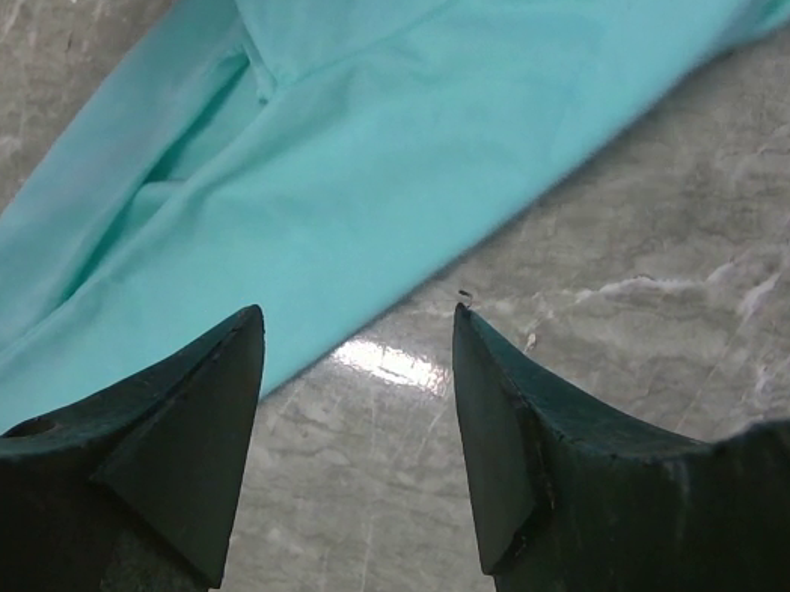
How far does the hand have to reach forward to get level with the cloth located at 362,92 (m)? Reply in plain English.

Along the gripper's pointing direction, the cloth located at 362,92 lies ahead of the fingertips by 0.158 m.

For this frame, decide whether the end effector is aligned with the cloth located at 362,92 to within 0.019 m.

Nope

